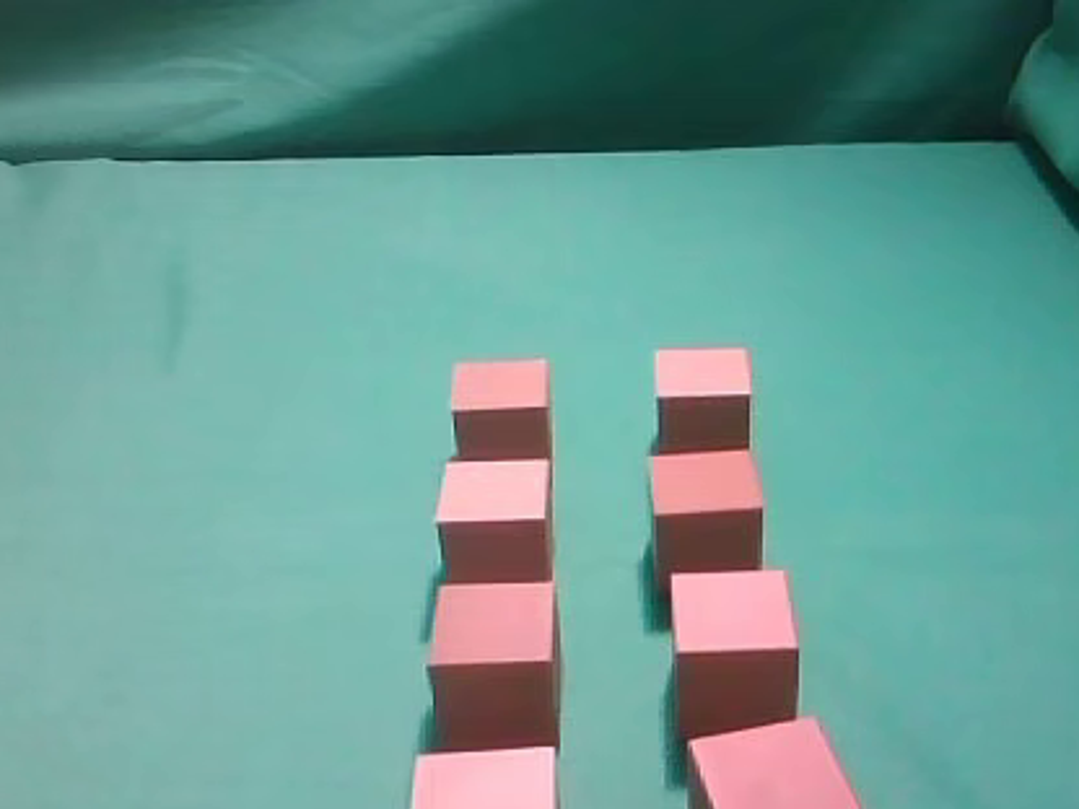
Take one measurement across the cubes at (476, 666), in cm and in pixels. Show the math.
Actual size ≈ 2.9 cm
Edge pixels: (431, 669), (556, 661)
Apparent size = sqrt((556 - 431)^2 + (669 - 661)^2) = 125 px
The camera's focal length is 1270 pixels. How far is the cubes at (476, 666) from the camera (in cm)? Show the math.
Distance from the camera = focal length * actual size / apparent size = 1270 * 2.9 / 125 = 29.5 cm
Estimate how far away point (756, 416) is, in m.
0.450
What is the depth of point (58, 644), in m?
0.337
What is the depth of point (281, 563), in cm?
36.4
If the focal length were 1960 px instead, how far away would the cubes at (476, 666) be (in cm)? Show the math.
Distance from the camera = focal length * actual size / apparent size = 1960 * 2.9 / 125 = 45.5 cm
